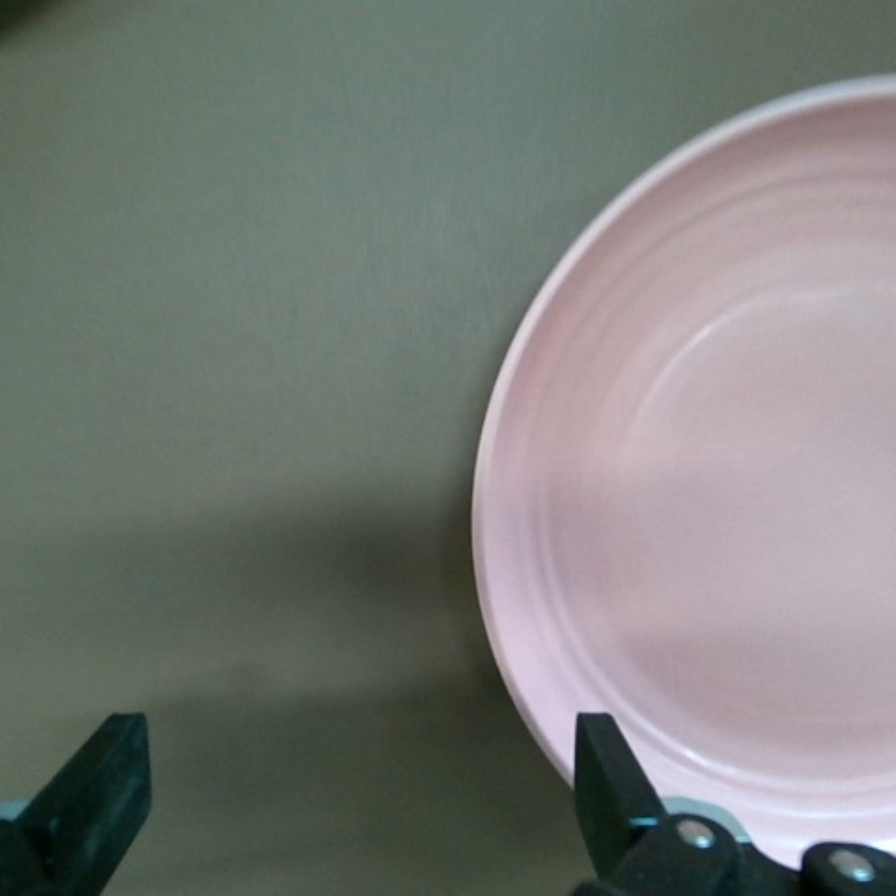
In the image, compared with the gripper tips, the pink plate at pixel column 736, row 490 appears higher.
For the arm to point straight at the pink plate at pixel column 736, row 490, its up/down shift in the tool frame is 5.1 cm up.
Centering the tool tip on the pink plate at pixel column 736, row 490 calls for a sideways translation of 9.7 cm right.
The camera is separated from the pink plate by 19.0 cm.
